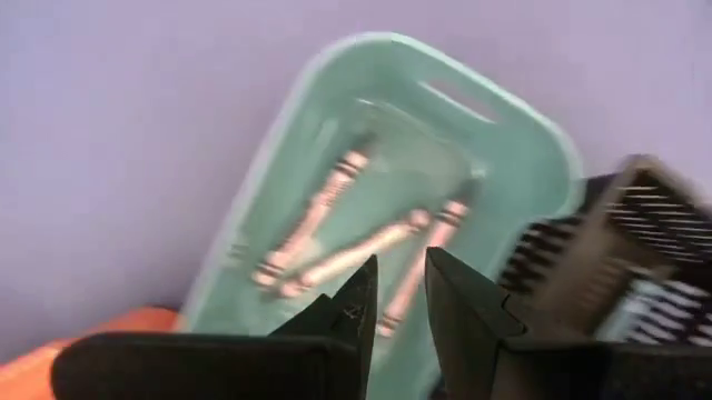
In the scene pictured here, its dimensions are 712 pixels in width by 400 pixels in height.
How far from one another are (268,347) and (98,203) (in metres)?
0.178

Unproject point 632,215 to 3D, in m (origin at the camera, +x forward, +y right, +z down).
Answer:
(0.171, 0.131, 0.005)

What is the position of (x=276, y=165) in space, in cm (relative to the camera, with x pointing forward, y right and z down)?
(17.5, -4.0, -1.9)

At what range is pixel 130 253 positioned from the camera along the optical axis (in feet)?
0.573

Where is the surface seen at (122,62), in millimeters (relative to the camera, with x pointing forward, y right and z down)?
(161, -107, -64)

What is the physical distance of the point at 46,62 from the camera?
0.518ft

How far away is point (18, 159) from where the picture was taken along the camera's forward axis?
0.163 meters

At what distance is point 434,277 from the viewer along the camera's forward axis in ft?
0.294

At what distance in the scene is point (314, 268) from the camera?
0.178 m

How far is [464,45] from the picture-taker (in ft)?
0.572

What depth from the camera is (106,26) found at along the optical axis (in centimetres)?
15.8

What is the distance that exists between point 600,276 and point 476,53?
13.8 centimetres

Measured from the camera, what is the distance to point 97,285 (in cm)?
17.5

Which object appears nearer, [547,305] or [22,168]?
[547,305]

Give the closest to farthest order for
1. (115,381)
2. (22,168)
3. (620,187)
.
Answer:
(115,381) < (620,187) < (22,168)

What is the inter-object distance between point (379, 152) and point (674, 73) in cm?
16.2

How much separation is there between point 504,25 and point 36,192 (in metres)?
0.237

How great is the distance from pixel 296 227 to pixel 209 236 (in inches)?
1.73

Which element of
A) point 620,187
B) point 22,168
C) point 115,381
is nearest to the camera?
point 115,381

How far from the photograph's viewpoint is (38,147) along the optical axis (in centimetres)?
16.3

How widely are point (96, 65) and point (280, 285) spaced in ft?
0.430

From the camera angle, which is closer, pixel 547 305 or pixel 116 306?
pixel 547 305

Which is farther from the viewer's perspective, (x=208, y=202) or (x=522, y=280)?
(x=208, y=202)
